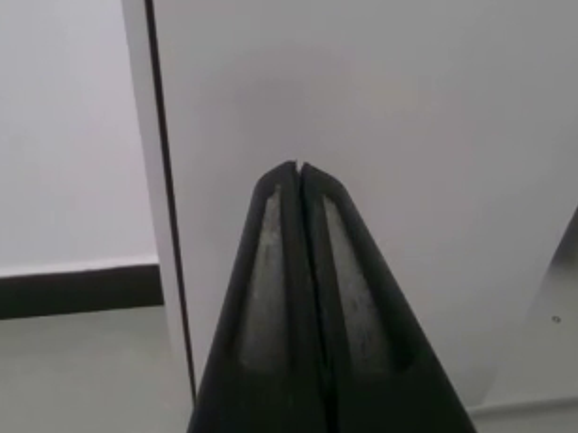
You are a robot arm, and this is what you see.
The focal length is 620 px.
**Question:** What is the depth value of the spot at pixel <462, 145>?
**Answer:** 11.9 in

**Question:** Of the two, the spot at pixel <420, 221> and the spot at pixel <108, 349>, which one is farther back?
**Answer:** The spot at pixel <108, 349>

**Question:** Checking: how far is the spot at pixel <110, 272> from my camera right now?
**Answer:** 26.7 in

**Question:** Please report the distance between the lens and the spot at pixel <516, 147>.
**Answer:** 12.3 in

**Question:** What is the depth value of the spot at pixel <494, 104>?
**Answer:** 11.4 in

**Question:** Is the spot at pixel <405, 200> out past 20 in from the camera? (Y/N)
**Answer:** N

